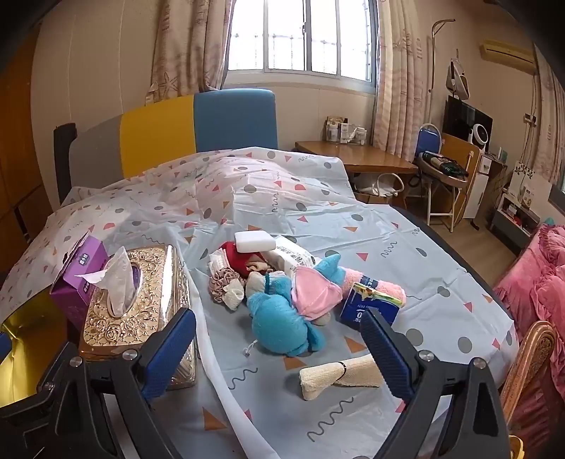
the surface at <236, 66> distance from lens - 0.950 m
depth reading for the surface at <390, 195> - 0.972 m
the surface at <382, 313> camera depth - 0.255 m
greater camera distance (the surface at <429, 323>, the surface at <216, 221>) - the surface at <216, 221>
